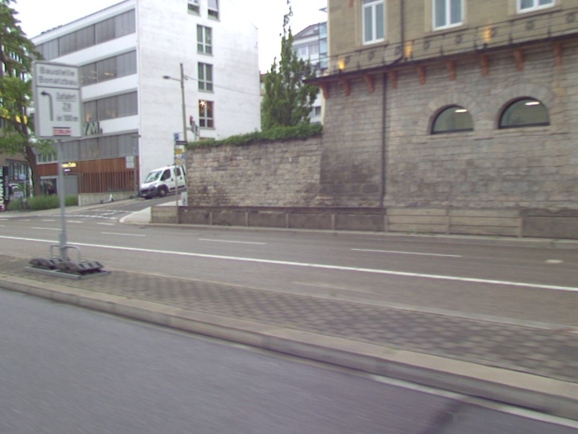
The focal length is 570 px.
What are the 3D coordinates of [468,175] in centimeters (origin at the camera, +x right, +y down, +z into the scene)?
(642, -147, 2031)

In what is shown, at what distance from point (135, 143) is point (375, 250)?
1294 inches

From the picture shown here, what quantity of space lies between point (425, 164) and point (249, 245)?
9.11 meters

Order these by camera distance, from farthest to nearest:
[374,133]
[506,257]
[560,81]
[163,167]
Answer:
[163,167] → [374,133] → [560,81] → [506,257]

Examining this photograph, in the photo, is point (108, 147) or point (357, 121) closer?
point (357, 121)

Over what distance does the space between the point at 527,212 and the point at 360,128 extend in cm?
924

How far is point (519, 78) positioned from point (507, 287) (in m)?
13.3

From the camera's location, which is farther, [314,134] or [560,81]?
[314,134]

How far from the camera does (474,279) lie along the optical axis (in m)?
8.96

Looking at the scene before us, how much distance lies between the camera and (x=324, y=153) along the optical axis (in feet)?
80.6

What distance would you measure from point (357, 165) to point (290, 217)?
422 centimetres

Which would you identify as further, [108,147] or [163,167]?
[108,147]

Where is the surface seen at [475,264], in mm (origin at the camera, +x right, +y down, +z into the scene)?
(3460, 850, 10637)

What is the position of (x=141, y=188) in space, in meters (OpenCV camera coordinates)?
(-10.95, -2.09, 42.11)

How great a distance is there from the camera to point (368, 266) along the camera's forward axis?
34.5 feet

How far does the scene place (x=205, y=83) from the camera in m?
51.1

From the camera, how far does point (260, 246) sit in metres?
14.6

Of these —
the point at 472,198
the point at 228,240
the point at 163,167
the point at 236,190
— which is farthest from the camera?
the point at 163,167

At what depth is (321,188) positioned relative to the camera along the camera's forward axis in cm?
2469

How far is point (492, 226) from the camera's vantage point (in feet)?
53.2

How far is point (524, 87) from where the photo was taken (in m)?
19.0

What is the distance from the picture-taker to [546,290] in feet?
26.0

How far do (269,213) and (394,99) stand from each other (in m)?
6.61
